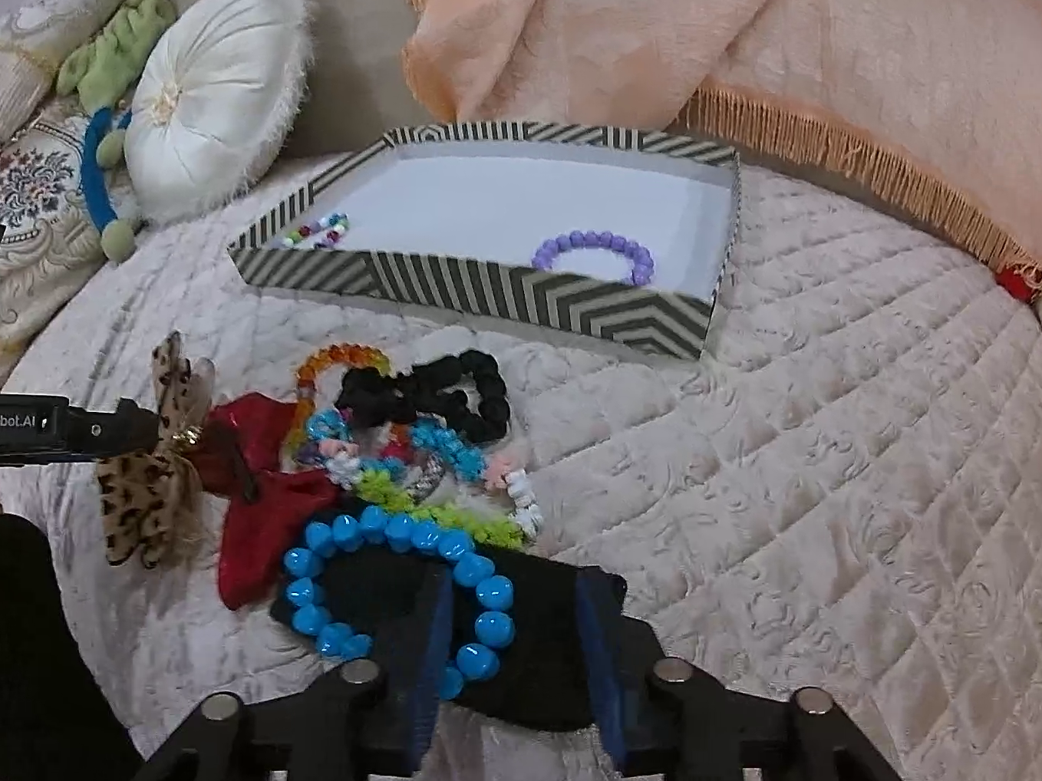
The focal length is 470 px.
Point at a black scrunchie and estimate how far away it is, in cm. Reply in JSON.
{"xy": [379, 399], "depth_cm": 18.0}
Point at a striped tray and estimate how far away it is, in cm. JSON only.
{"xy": [661, 323], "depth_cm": 19.4}
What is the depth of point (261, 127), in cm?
40.5
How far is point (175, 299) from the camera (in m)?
0.338
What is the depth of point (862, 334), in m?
0.204
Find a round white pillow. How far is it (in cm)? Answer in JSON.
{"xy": [213, 153], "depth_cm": 40.6}
